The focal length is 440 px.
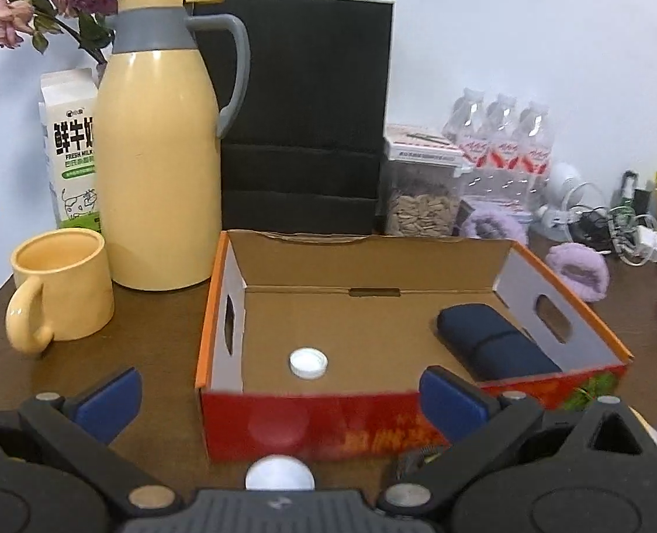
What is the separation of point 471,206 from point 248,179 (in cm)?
31.3

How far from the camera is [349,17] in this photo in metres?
0.47

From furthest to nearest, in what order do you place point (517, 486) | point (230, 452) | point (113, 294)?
point (113, 294) > point (230, 452) > point (517, 486)

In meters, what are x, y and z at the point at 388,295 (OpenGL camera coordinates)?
(0.065, -0.031, -0.468)

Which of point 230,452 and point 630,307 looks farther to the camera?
point 630,307

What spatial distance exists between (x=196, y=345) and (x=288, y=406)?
0.16 meters

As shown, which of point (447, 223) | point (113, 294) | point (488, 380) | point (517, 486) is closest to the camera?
point (517, 486)

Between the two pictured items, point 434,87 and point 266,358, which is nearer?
point 266,358

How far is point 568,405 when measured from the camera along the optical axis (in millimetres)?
283

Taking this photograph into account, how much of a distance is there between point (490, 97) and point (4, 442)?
72.8 cm

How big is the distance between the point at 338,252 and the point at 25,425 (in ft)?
1.25

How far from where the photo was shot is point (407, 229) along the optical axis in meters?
0.59

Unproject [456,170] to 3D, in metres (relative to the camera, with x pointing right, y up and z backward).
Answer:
(0.166, 0.123, -0.537)

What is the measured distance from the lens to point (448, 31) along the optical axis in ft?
1.91

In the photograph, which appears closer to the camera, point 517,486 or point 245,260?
point 517,486

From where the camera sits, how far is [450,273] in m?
0.48

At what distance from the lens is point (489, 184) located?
0.65 metres

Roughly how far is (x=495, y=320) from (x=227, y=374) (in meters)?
0.25

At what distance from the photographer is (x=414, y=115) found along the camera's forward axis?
64.0cm

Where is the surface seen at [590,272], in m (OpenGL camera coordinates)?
(0.337, -0.008, -0.487)

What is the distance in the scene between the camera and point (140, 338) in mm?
362

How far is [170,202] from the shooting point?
399mm

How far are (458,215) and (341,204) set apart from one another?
0.584ft
